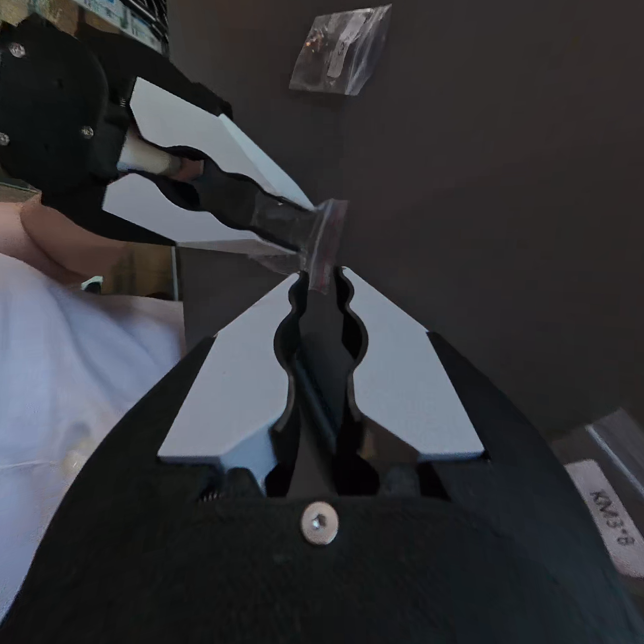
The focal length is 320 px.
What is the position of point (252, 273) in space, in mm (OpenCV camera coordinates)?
(-45, -33, 206)

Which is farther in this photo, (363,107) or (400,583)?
(363,107)

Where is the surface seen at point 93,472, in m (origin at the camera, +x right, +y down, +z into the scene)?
(-0.043, 0.028, 0.064)

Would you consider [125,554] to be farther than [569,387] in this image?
No

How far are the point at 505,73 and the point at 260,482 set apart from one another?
0.525 ft

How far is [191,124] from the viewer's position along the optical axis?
0.487 ft

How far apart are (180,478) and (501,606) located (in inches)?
2.13

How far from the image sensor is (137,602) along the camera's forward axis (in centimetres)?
4.6

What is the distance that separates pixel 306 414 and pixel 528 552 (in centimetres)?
11.8

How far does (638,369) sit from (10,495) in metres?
0.300

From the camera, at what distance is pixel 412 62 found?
5.36 inches

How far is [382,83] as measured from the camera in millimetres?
146

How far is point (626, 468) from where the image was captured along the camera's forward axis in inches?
3.75

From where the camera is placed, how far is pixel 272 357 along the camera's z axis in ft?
0.291

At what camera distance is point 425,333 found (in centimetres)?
9.6

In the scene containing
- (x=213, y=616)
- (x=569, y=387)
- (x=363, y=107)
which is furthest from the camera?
(x=363, y=107)

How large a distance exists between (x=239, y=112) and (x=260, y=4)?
0.238 ft

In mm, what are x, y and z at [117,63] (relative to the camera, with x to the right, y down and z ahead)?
(-95, -121, 142)

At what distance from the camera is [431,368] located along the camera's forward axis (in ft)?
0.278

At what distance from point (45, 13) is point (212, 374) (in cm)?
352.6

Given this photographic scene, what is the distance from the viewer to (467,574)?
0.047 m

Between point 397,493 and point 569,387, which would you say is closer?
point 397,493

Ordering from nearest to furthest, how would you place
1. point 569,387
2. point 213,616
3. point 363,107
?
point 213,616 → point 569,387 → point 363,107
